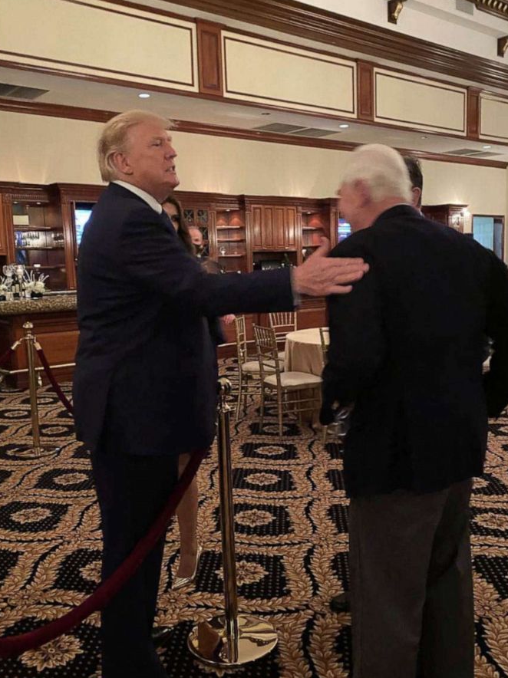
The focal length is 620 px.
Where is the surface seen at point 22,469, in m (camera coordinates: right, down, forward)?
(-1.62, 0.91, 4.34)

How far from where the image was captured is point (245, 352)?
258 inches

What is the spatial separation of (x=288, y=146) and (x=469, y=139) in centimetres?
356

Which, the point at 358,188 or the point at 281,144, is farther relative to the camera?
the point at 281,144

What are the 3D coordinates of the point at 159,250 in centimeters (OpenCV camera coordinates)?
(-24, -22, 158)

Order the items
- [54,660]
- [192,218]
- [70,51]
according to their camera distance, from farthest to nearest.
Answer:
[192,218] > [70,51] > [54,660]

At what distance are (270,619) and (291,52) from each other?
6824 mm

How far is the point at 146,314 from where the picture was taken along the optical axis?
5.41 ft

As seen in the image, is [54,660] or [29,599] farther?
[29,599]

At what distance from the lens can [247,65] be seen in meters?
7.16

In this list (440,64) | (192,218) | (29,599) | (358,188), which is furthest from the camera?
(192,218)

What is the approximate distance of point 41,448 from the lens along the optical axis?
4.80 m

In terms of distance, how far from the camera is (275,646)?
2.17 m

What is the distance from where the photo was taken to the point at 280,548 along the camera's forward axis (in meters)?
2.95

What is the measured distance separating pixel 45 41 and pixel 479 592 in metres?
5.76

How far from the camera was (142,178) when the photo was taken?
5.73 ft

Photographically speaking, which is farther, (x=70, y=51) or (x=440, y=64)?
(x=440, y=64)

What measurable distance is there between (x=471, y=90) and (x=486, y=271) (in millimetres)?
9383

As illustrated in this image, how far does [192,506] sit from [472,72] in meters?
8.80

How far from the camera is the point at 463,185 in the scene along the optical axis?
14462 millimetres

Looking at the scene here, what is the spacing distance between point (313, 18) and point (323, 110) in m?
1.04

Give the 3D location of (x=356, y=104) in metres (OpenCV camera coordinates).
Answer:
(1.34, -3.06, 8.18)

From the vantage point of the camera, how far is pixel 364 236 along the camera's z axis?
139cm
